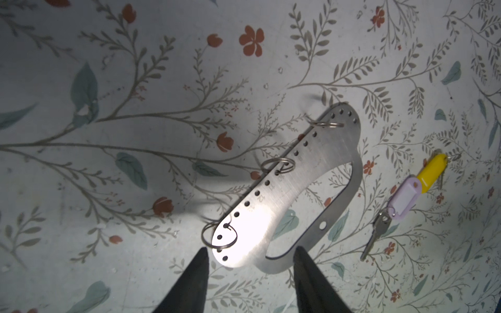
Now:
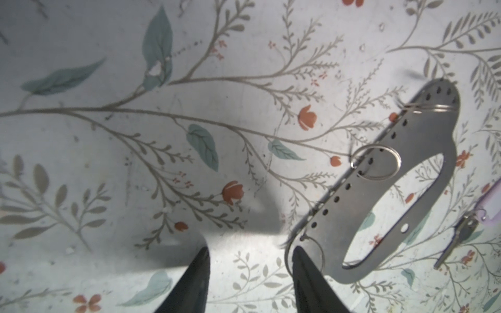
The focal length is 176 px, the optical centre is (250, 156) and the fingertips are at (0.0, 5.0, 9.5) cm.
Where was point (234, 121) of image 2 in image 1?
[158, 148]
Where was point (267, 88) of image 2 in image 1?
[186, 121]
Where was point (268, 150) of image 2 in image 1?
[192, 170]
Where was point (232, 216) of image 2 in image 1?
[164, 227]
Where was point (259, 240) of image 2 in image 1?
[193, 247]
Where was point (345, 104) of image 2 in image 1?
[257, 129]
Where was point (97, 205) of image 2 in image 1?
[32, 226]
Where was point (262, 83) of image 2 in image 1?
[181, 117]
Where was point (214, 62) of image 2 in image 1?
[136, 103]
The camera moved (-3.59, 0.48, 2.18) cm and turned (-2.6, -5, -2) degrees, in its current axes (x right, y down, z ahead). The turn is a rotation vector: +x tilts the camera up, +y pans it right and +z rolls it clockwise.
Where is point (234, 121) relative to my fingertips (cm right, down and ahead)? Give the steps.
Match in image 1: (158, 148)
Lens distortion: small
Without the rotation = (158, 148) rotated by (2.6, 5, 2) degrees = (177, 138)
Disparity in x = 177 − 234 = -57 px
Pixels from centre = 177 − 250 = -73 px
Depth = (focal length × move right − pixels from centre × move ahead) ÷ disparity = (176 × (-3.59) − (-73) × 2.18) ÷ (-57) = (-631.84 − (-159.14)) ÷ (-57) = -472.7 ÷ (-57) = 8.3 cm
Right of the camera ≈ -0.8 cm
Down from the camera ≈ -1.5 cm
Offset = (right, down, depth) − fingertips = (-0.8, -1.5, 8.3) − (0.0, 5.0, 9.5) = (-0.8, -6.5, -1.2) cm
Between the fingers? no
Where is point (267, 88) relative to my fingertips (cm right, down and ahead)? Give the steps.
Match in image 1: (186, 121)
Lens distortion: small
Without the rotation = (186, 121) rotated by (2.6, 5, 2) degrees = (204, 112)
Disparity in x = 204 − 267 = -63 px
Pixels from centre = 204 − 250 = -46 px
Depth = (focal length × move right − pixels from centre × move ahead) ÷ disparity = (176 × (-3.59) − (-46) × 2.18) ÷ (-63) = (-631.84 − (-100.28)) ÷ (-63) = -531.56 ÷ (-63) = 8.4 cm
Right of the camera ≈ 0.8 cm
Down from the camera ≈ -3.0 cm
Offset = (right, down, depth) − fingertips = (0.8, -3.0, 8.4) − (0.0, 5.0, 9.5) = (0.8, -8.0, -1.1) cm
Between the fingers? no
